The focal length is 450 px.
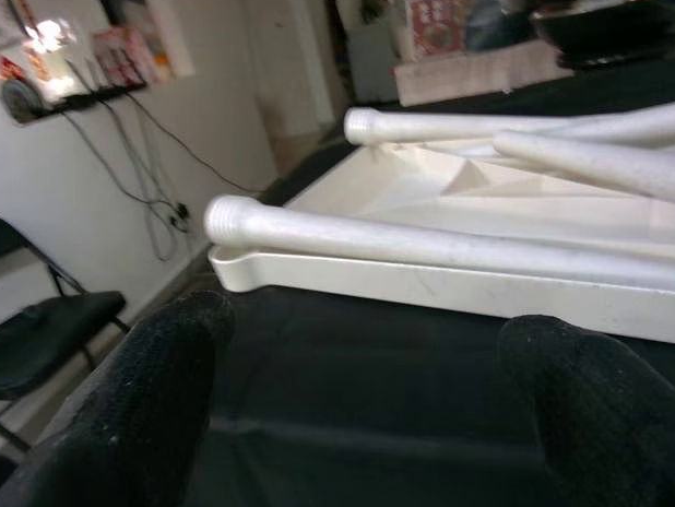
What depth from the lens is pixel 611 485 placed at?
6.5 centimetres

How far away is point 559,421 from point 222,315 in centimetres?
6.8

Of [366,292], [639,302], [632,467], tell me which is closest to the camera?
[632,467]

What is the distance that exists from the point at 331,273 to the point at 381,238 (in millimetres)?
55

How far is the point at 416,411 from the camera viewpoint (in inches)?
9.57

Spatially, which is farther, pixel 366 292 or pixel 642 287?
pixel 366 292

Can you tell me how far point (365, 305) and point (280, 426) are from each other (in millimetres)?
114

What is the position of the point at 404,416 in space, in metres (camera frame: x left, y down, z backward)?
(-0.037, 0.089, -0.242)

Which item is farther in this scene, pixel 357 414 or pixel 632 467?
pixel 357 414

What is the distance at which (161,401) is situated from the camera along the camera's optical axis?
0.066 metres

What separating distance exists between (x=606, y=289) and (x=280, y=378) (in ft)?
0.673

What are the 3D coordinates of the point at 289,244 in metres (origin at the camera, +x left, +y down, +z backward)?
(0.040, -0.008, -0.377)

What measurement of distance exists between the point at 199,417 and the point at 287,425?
197 mm

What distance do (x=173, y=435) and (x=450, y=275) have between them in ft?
0.841

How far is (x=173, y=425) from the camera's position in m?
0.069

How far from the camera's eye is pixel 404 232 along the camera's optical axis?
330 millimetres

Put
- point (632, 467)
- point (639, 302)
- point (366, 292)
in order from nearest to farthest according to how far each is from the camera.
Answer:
point (632, 467)
point (639, 302)
point (366, 292)

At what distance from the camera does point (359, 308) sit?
0.341 metres

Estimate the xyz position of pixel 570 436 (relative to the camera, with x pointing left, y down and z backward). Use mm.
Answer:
(-39, 30, -73)

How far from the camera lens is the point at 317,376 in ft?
0.949

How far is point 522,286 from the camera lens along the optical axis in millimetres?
274

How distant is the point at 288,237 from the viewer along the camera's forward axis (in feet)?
1.227
